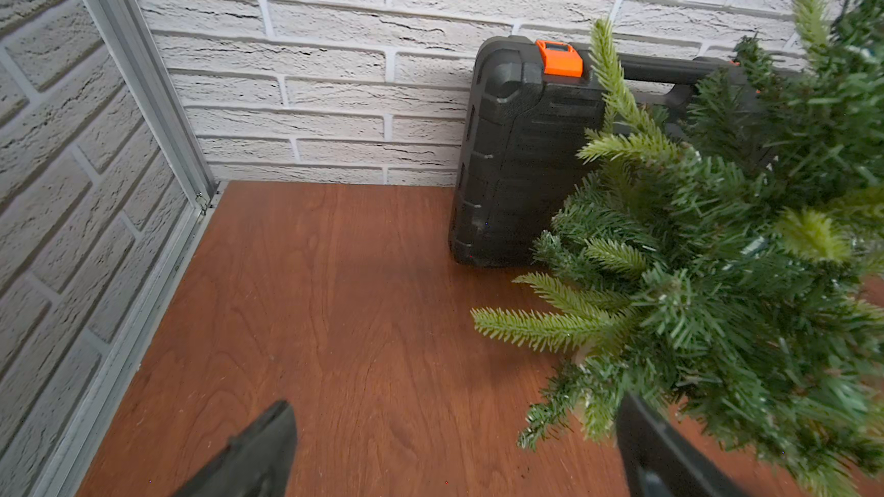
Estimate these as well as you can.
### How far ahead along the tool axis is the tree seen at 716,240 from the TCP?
11.8cm

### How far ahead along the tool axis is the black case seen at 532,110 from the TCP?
26.1cm

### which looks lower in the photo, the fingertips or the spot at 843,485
the spot at 843,485

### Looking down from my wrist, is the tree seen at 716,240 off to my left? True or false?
false

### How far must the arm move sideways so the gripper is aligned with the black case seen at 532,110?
right 6.9cm

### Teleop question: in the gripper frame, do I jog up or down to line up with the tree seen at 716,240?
down

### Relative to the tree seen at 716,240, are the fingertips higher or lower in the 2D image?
lower

